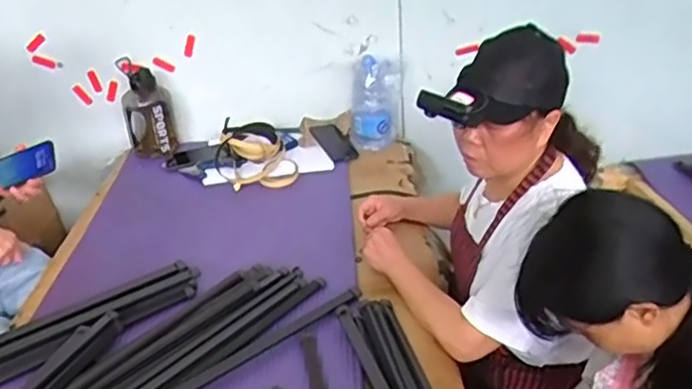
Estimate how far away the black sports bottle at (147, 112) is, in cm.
178.0
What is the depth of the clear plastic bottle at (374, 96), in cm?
178.7
